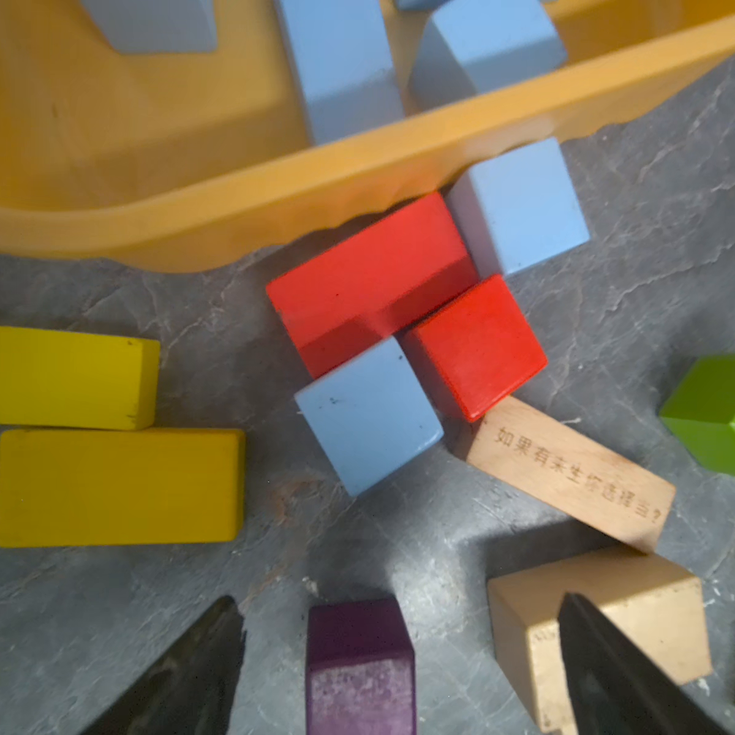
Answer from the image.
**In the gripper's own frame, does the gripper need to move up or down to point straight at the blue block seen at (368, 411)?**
To aim directly at the blue block seen at (368, 411), the end effector must shift, in its own frame, up.

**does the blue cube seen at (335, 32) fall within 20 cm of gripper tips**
Yes

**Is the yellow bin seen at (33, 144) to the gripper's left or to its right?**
From what I can see, left.

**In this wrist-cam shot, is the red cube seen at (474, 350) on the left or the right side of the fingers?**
Hmm, right.

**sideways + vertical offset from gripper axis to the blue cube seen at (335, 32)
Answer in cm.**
The sideways and vertical offset from the gripper's axis to the blue cube seen at (335, 32) is 1.8 cm to the left and 11.6 cm up.

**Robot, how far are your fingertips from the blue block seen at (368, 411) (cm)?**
Around 4.3 cm, I'd say.

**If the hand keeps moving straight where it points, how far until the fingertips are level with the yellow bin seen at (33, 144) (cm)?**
That'd be 6.6 cm.

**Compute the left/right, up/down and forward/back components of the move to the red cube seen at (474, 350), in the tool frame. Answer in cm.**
In the end effector's own frame, reaching the red cube seen at (474, 350) takes a move of 2.1 cm to the right, 4.1 cm up and 4.1 cm forward.

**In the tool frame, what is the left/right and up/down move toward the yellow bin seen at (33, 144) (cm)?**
Move 10.2 cm to the left and 8.9 cm up.

